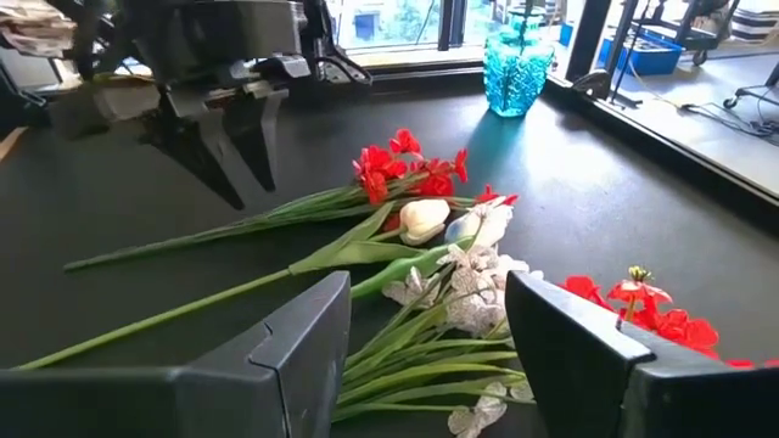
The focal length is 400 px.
Operator: Is the white bloom located at (422, 213) narrow enough for gripper fingers that max out at 0.078 meters?
Robot: Yes
Operator: The spot occupied by the green stem located at (144, 324) is where the white bloom located at (422, 213) needs to end up; what move in the camera's left/right, up/down and forward/back directions gets it there?
Robot: Left: 0.183 meters / down: 0.072 meters / back: 0.057 meters
